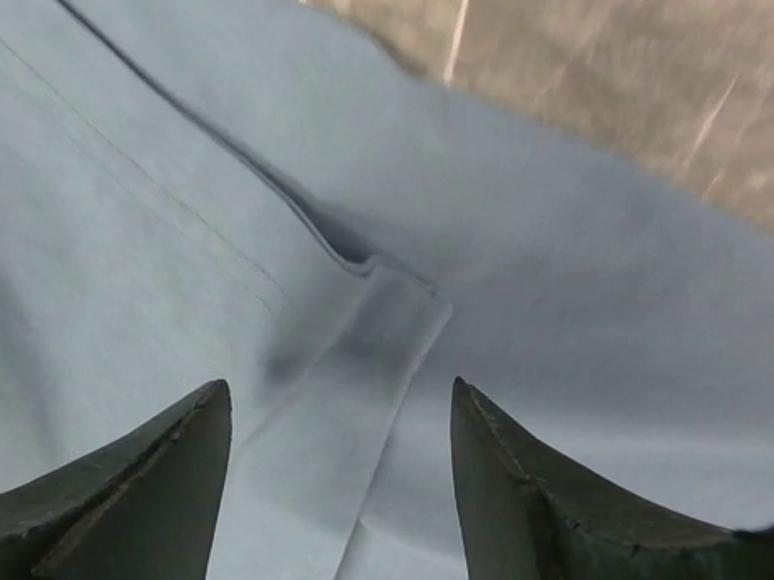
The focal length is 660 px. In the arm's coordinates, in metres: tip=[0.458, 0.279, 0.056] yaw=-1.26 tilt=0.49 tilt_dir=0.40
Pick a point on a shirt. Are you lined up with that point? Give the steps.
Shirt: at (348, 418)
Where the gripper would land: (350, 330)
Gap right in the picture ≈ 0.000 m
Gap up in the picture ≈ -0.029 m
Picture right, in the arm's axes = (cos(yaw), sin(yaw)) = (cos(-1.26), sin(-1.26)) = (0.306, -0.952)
Picture up, in the arm's axes = (-sin(yaw), cos(yaw)) = (0.952, 0.306)
Move = gap right · picture right + gap up · picture up = 0.000 · (0.306, -0.952) + (-0.029) · (0.952, 0.306) = (-0.028, -0.009) m
Target = tip + move = (0.458, 0.279) + (-0.028, -0.009) = (0.430, 0.270) m
Distance to move = √((-0.028)² + (-0.009)²) = 0.029 m
Lined up (within 0.02 m)? 0.029 ≥ 0.02, so no
